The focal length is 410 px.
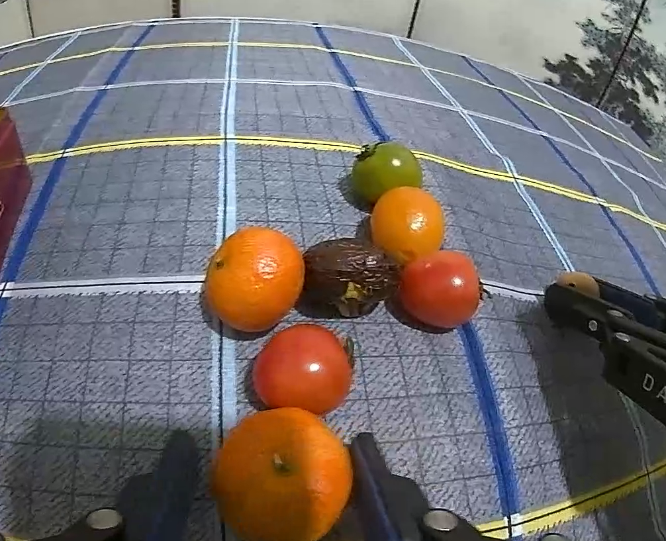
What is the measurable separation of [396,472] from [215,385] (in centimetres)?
7.1

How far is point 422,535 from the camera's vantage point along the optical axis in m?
0.070

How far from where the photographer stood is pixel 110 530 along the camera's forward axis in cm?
5.8

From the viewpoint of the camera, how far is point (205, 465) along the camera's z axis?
0.115m

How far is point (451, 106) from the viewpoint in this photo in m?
0.352

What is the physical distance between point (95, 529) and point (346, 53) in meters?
0.453

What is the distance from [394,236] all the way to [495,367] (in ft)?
0.234

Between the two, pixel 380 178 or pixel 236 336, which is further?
pixel 380 178

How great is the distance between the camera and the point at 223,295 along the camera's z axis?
0.133m

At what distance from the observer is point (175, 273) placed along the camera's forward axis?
0.536 ft

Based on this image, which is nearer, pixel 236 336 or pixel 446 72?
pixel 236 336

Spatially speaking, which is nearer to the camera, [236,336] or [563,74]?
[236,336]

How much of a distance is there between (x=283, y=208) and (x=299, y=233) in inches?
0.75

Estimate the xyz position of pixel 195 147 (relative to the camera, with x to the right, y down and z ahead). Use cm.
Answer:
(-7.9, -7.5, 22.6)

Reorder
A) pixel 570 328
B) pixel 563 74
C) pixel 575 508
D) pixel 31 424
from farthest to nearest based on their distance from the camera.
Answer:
pixel 563 74 → pixel 570 328 → pixel 575 508 → pixel 31 424

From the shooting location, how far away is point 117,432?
0.375ft

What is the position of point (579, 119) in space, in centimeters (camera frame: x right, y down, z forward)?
(36.5, -23.1, 48.8)

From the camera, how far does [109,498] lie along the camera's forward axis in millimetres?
99

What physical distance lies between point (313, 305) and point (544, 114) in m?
0.444

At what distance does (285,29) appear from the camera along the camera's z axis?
0.437 metres

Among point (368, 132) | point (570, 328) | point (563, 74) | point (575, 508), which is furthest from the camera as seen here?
point (563, 74)

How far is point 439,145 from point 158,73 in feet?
0.779

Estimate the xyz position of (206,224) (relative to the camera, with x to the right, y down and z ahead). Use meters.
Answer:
(-0.059, -0.023, 0.185)
